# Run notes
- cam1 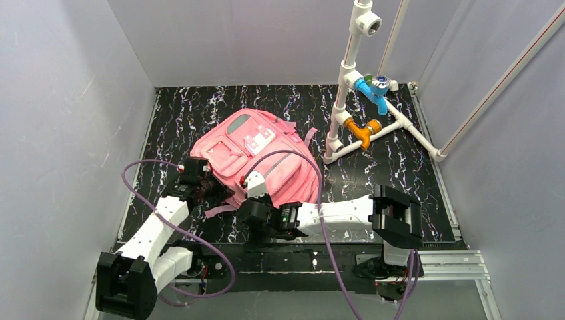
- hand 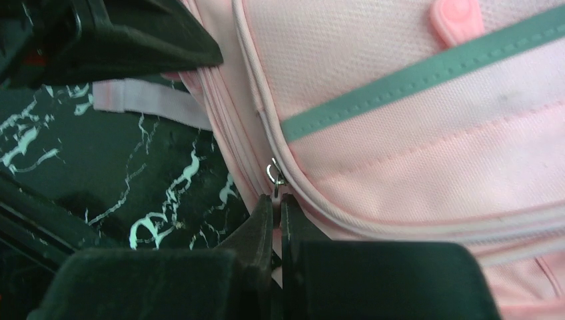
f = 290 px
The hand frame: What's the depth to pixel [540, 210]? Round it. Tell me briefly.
About 12cm.
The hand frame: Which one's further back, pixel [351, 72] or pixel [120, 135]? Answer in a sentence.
My answer is pixel [120, 135].
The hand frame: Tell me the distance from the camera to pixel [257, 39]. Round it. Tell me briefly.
Depth: 13cm.
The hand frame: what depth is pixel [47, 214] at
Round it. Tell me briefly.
23cm from the camera.
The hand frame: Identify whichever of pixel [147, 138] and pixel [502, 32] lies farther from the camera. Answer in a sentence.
Pixel [147, 138] is farther.
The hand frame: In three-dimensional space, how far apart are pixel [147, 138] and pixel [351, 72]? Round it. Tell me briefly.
Somewhere around 17cm.
